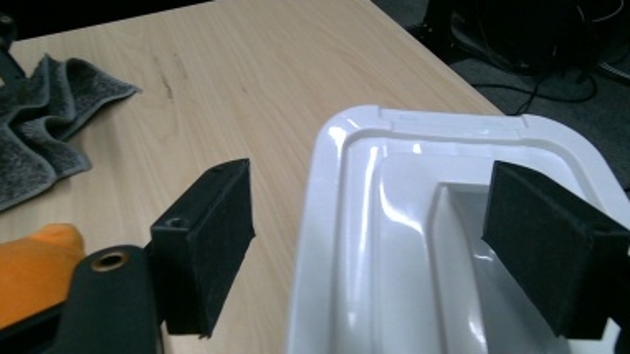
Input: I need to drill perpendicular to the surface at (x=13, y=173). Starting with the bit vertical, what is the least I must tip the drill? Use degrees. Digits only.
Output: 33
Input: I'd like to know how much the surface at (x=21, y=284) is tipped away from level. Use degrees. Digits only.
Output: 30
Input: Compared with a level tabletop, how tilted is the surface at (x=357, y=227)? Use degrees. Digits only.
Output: 7
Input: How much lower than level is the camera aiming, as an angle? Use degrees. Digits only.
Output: 54
